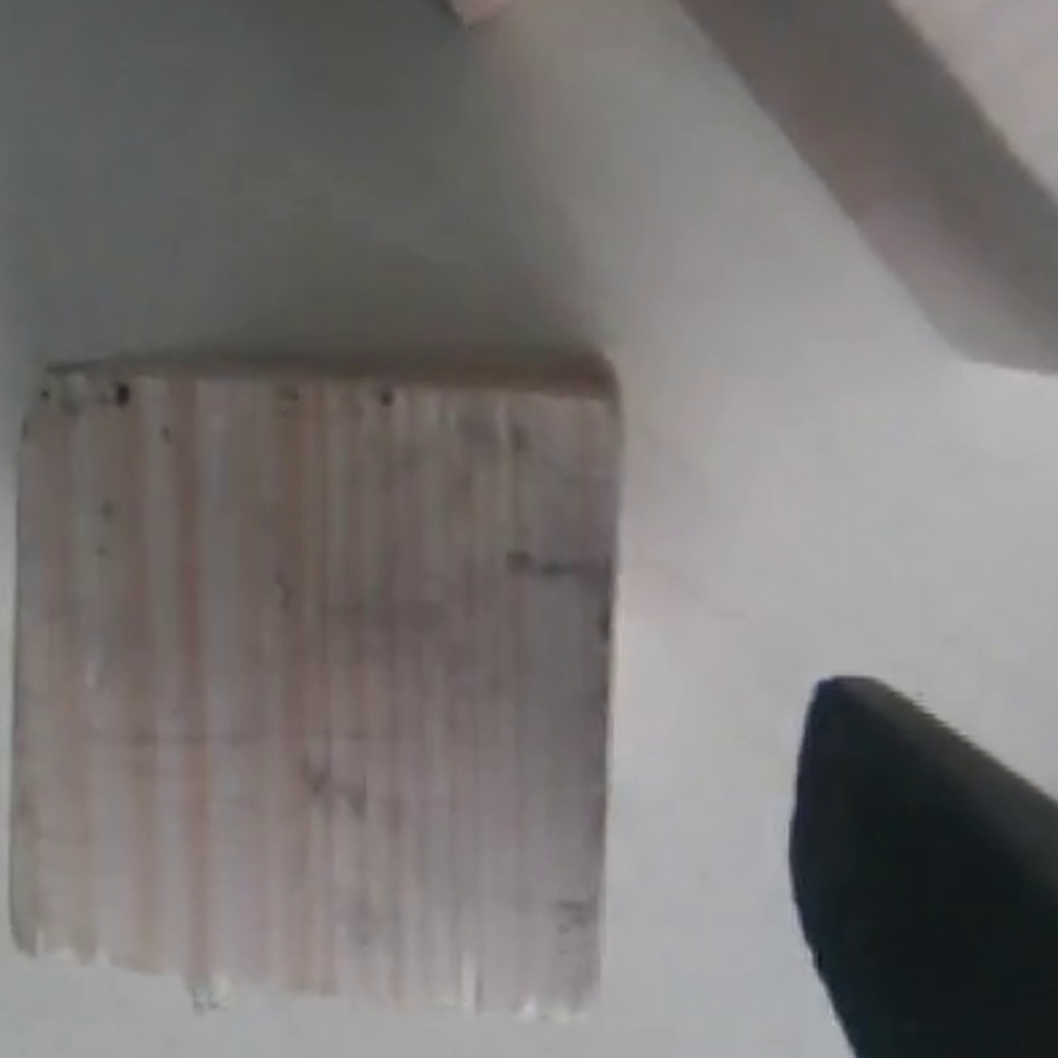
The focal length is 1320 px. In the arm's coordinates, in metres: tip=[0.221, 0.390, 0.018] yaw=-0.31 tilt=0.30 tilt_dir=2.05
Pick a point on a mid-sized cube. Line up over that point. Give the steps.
Mid-sized cube: at (316, 685)
Going straight down, the gripper lands at: (364, 754)
Offset right in the image: about -0.001 m
Offset up in the image: about 0.011 m
Image right, in the arm's axes = (cos(yaw), sin(yaw)) = (cos(-0.31), sin(-0.31)) = (0.952, -0.305)
Image up, in the arm's axes = (-sin(yaw), cos(yaw)) = (0.305, 0.952)
Move = offset right * image right + offset up * image up = -0.001 * (0.952, -0.305) + 0.011 * (0.305, 0.952) = (0.002, 0.011) m
Target = tip + move = (0.221, 0.390) + (0.002, 0.011) = (0.223, 0.401) m
Length of the move = sqrt(0.002^2 + 0.011^2) = 0.011 m
Already lined up (within 0.02 m)? 0.011 < 0.02, so yes
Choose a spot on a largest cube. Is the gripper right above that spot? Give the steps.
Largest cube: at (967, 49)
Going straight down, the gripper lands at: (364, 754)
Offset right in the image: about 0.042 m
Offset up in the image: about 0.060 m
Image right, in the arm's axes = (cos(yaw), sin(yaw)) = (cos(-0.31), sin(-0.31)) = (0.952, -0.305)
Image up, in the arm's axes = (-sin(yaw), cos(yaw)) = (0.305, 0.952)
Move = offset right * image right + offset up * image up = 0.042 * (0.952, -0.305) + 0.060 * (0.305, 0.952) = (0.058, 0.044) m
Target = tip + move = (0.221, 0.390) + (0.058, 0.044) = (0.279, 0.434) m
Length of the move = sqrt(0.058^2 + 0.044^2) = 0.073 m
Lined up (within 0.02 m)? 0.073 >= 0.02, so no
